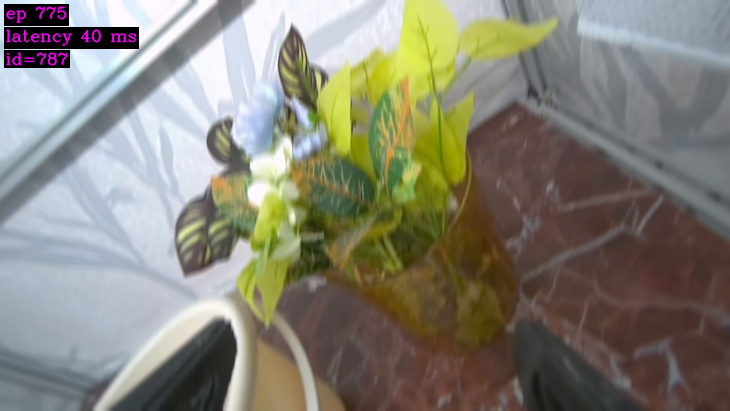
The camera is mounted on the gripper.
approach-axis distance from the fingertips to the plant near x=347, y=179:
13.8 cm
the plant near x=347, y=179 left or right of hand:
left
